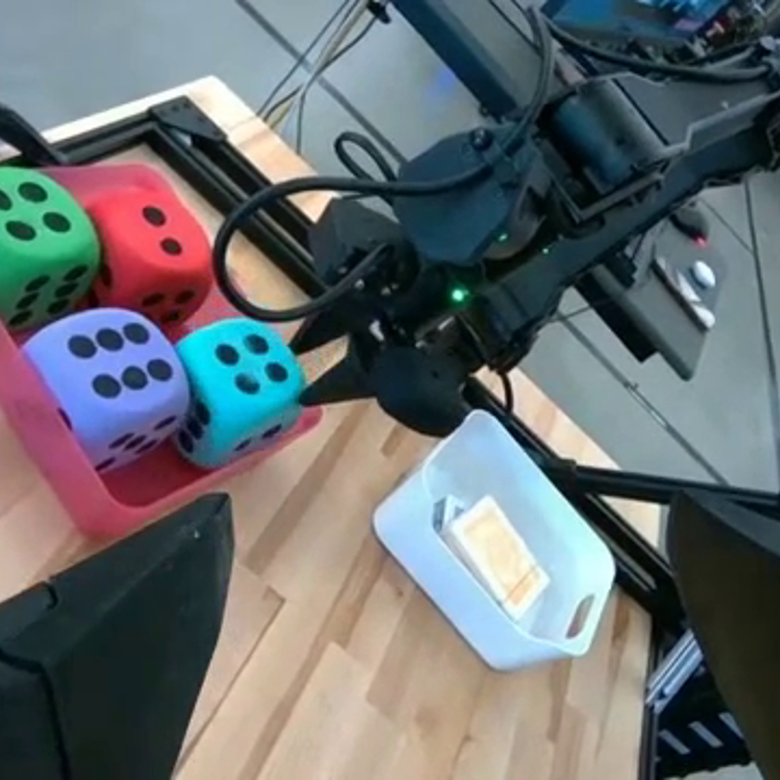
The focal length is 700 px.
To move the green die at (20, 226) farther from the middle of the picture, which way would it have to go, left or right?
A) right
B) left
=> B
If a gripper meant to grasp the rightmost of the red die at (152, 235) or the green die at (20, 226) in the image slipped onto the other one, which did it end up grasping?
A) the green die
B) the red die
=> A
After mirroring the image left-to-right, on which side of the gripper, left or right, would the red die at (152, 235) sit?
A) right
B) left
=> A
